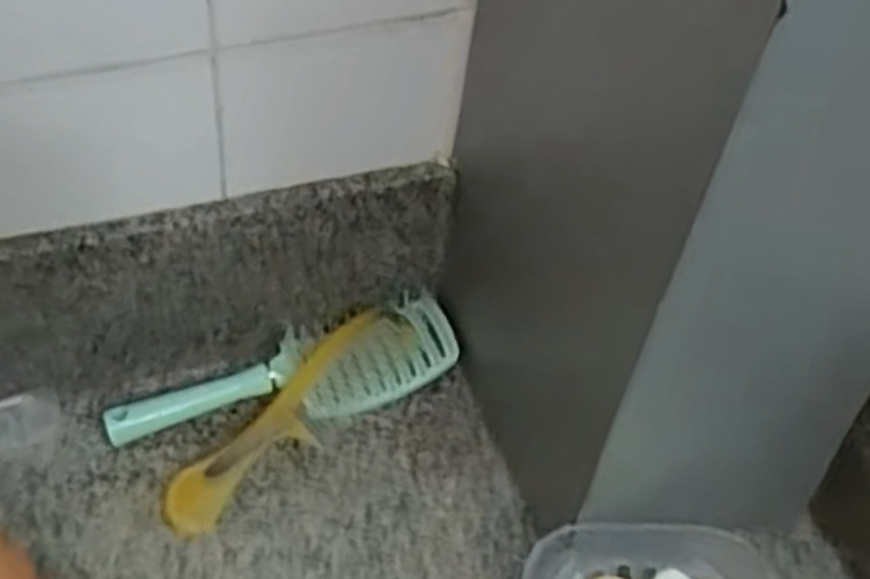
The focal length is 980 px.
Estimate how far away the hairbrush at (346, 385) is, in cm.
71.2
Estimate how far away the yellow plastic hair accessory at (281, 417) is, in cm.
69.0
